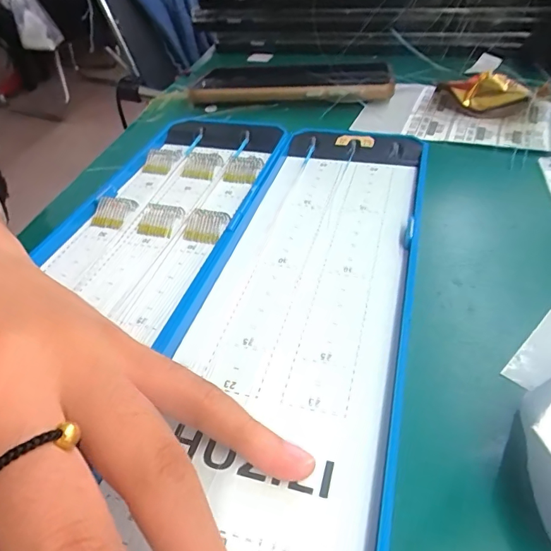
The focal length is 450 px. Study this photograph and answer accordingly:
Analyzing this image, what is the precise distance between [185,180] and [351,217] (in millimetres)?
104

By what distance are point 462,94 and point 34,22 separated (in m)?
2.38

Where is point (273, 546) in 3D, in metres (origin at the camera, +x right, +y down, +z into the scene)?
(-0.001, 0.072, 0.119)

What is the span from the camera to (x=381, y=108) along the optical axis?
349 millimetres

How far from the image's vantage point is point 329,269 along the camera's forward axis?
0.20m

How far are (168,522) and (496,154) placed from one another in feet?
0.94

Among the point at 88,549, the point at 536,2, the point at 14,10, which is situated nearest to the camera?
the point at 88,549

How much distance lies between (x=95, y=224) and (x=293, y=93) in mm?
193

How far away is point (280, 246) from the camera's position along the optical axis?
8.53 inches

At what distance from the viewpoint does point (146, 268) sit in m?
0.21

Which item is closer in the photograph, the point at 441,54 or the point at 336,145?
the point at 336,145

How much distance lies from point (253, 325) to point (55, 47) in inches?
94.92

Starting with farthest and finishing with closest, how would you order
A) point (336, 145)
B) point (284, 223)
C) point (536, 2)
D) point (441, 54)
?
point (441, 54) > point (536, 2) > point (336, 145) > point (284, 223)

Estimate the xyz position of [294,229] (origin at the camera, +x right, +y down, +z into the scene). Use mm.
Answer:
(9, -24, 228)

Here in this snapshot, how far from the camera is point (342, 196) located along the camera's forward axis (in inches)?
9.86

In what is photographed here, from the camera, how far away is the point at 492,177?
0.911 ft

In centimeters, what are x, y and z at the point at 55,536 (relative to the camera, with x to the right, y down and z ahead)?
(-4.1, 4.9, 8.4)

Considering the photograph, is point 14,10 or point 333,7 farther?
point 14,10

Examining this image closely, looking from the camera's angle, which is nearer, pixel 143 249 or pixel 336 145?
pixel 143 249

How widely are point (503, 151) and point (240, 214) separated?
7.22 inches

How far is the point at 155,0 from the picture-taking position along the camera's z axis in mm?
743

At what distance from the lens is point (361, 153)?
27.8cm

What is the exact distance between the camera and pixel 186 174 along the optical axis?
0.900 ft
